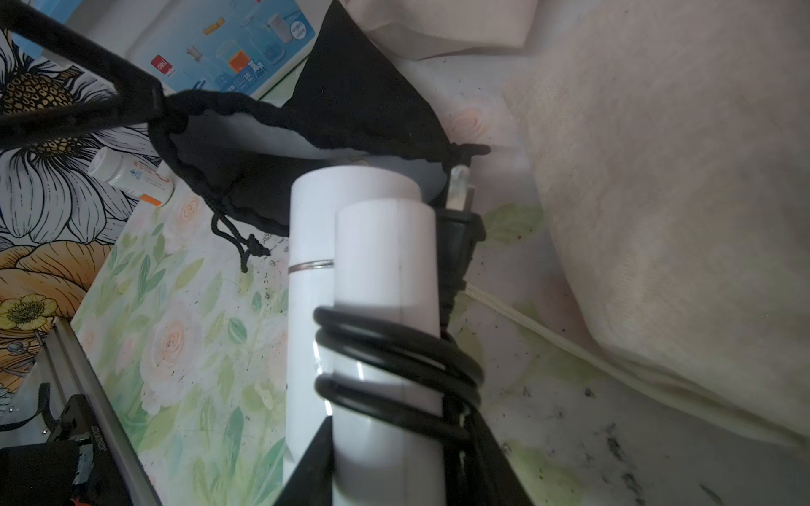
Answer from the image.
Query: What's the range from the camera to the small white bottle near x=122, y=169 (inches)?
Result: Roughly 14.5 inches
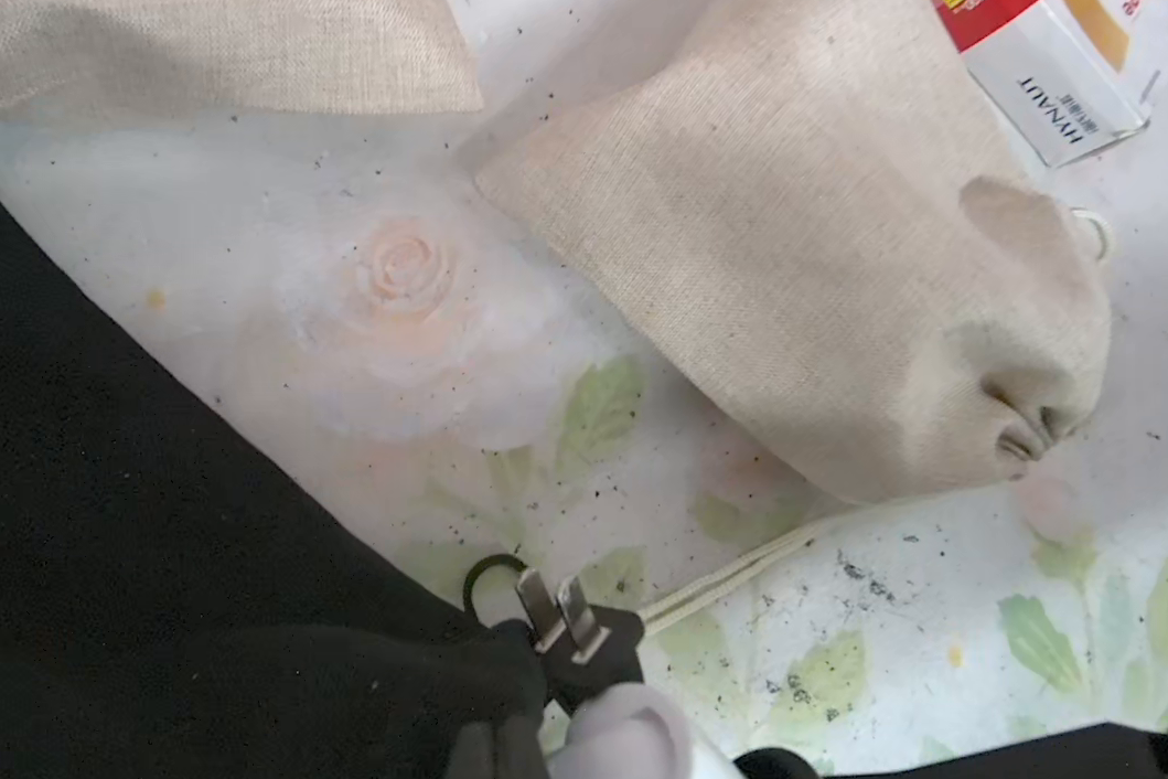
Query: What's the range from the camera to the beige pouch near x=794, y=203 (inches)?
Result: Roughly 9.4 inches
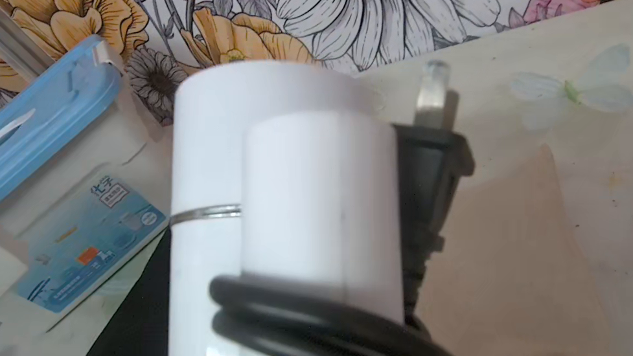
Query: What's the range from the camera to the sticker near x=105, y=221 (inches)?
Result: Roughly 20.5 inches
